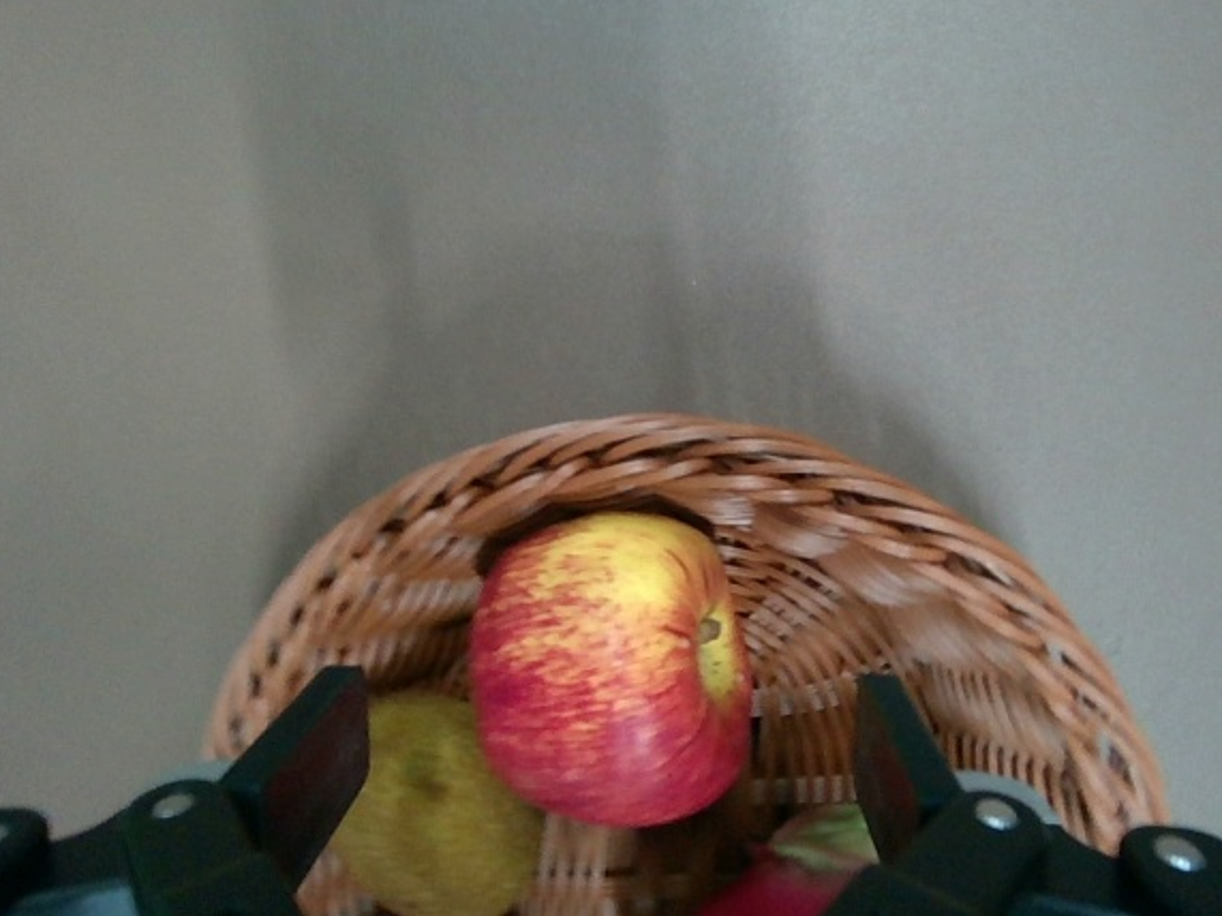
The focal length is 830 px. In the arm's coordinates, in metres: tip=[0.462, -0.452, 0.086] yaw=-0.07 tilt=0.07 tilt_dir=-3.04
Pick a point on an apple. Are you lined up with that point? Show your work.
Apple: pixel (613, 664)
Going straight down, the gripper lands at: (617, 706)
Offset right in the image ~ -0.001 m
Offset up in the image ~ 0.009 m
Image right, in the arm's axes = (cos(yaw), sin(yaw)) = (cos(-0.07), sin(-0.07)) = (0.998, -0.070)
Image up, in the arm's axes = (-sin(yaw), cos(yaw)) = (0.070, 0.998)
Move = offset right * image right + offset up * image up = -0.001 * (0.998, -0.070) + 0.009 * (0.070, 0.998) = (0.000, 0.009) m
Goal = tip + move = (0.462, -0.452) + (0.000, 0.009) = (0.462, -0.443) m
Length of the move = sqrt(0.000**2 + 0.009**2) = 0.009 m
Lined up (within 0.02 m)? 0.009 < 0.02, so yes
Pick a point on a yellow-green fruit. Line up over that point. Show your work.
Yellow-green fruit: pixel (426, 814)
Going straight down, the gripper lands at: (617, 706)
Offset right in the image ~ -0.050 m
Offset up in the image ~ -0.037 m
Image right, in the arm's axes = (cos(yaw), sin(yaw)) = (cos(-0.07), sin(-0.07)) = (0.998, -0.070)
Image up, in the arm's axes = (-sin(yaw), cos(yaw)) = (0.070, 0.998)
Move = offset right * image right + offset up * image up = -0.050 * (0.998, -0.070) + (-0.037) * (0.070, 0.998) = (-0.052, -0.033) m
Goal = tip + move = (0.462, -0.452) + (-0.052, -0.033) = (0.410, -0.485) m
Length of the move = sqrt((-0.052)**2 + (-0.033)**2) = 0.062 m
Lined up before moving (within 0.02 m)? 0.062 >= 0.02, so no
